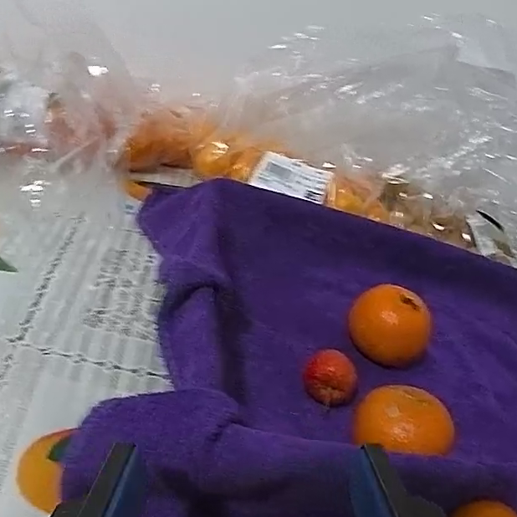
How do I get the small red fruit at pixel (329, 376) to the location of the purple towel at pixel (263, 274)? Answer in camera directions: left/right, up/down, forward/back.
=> 26 mm to the left, then 51 mm up, then 79 mm forward
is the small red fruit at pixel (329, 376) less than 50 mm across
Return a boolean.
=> True
